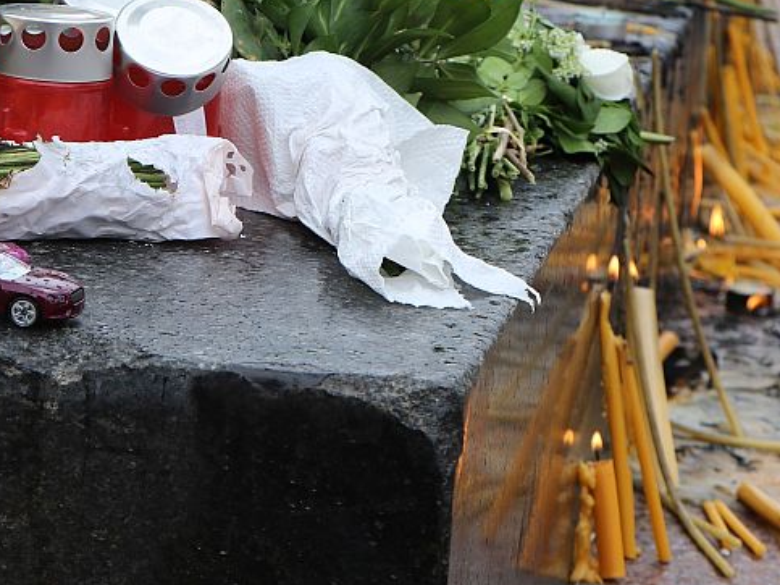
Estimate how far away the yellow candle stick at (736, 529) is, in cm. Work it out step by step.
Endpoints: (713, 500), (764, 556)
Physical size ≈ 10.2 cm
Size in the image = √((764 - 713)² + (556 - 500)²) = 76 px
Focal length ≈ 1820 px
Distance = focal length · physical size / size in the image = 1820 · 10.2 / 76 = 244.3 cm
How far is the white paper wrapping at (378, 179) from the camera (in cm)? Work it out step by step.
Endpoints: (223, 85), (539, 296)
Physical size ≈ 37.0 cm
Size in the image = √((539 - 223)² + (296 - 85)²) = 380 px
Distance = focal length · physical size / size in the image = 1820 · 37.0 / 380 = 177.2 cm
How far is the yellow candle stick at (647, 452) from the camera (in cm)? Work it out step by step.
Endpoints: (620, 344), (669, 560)
Physical size ≈ 29.6 cm
Size in the image = √((669 - 620)² + (560 - 344)²) = 221 px
Distance = focal length · physical size / size in the image = 1820 · 29.6 / 221 = 243.8 cm
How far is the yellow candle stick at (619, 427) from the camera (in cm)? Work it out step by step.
Endpoints: (603, 292), (632, 560)
Physical size ≈ 34.2 cm
Size in the image = √((632 - 603)² + (560 - 292)²) = 270 px
Distance = focal length · physical size / size in the image = 1820 · 34.2 / 270 = 230.5 cm
